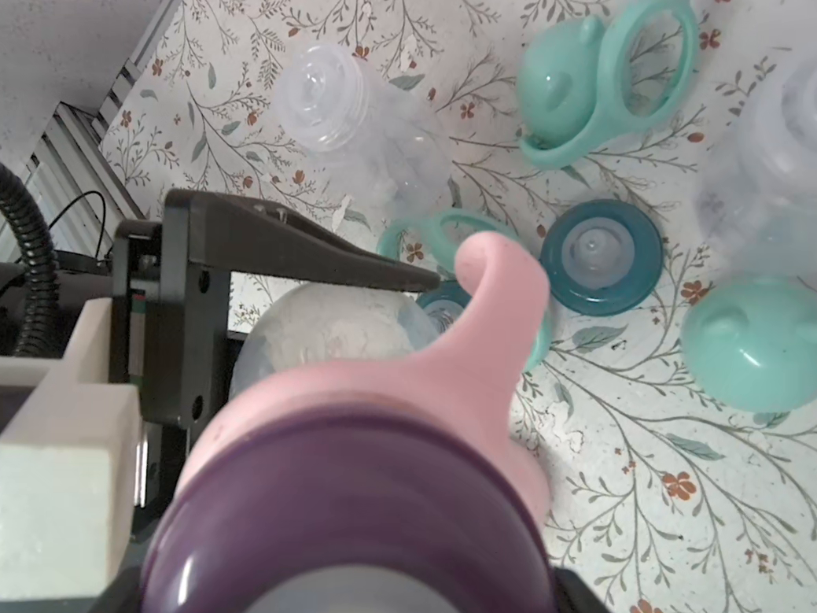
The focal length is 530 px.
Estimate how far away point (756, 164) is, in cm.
19.7
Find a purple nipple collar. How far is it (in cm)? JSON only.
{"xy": [336, 518], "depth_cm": 7.3}
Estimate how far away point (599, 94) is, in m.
0.297
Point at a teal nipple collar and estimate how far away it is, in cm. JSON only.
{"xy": [599, 258], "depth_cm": 30.8}
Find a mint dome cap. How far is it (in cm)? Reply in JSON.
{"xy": [764, 348], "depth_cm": 24.9}
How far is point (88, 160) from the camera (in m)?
0.607
